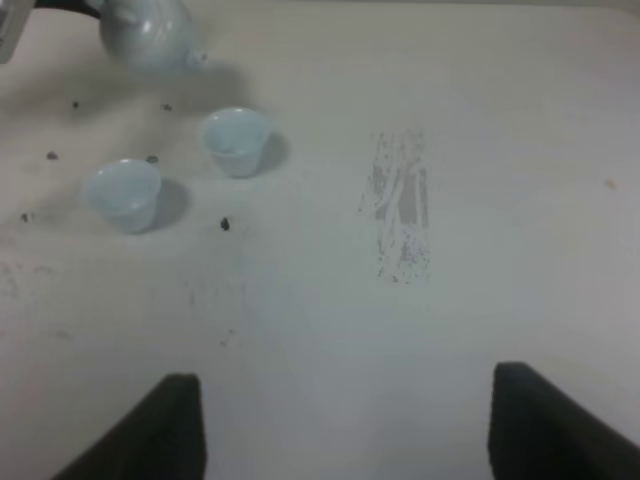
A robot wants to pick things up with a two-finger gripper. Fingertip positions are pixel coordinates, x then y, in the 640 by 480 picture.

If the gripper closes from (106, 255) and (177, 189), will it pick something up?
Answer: Yes

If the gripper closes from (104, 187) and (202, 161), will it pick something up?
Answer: No

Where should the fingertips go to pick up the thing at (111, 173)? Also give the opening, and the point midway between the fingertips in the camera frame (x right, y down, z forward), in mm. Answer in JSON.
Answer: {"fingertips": [[77, 226], [181, 194]], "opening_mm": 80, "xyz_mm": [-149, -24, 476]}

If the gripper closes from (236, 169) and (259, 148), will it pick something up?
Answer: No

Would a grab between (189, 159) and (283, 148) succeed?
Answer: Yes

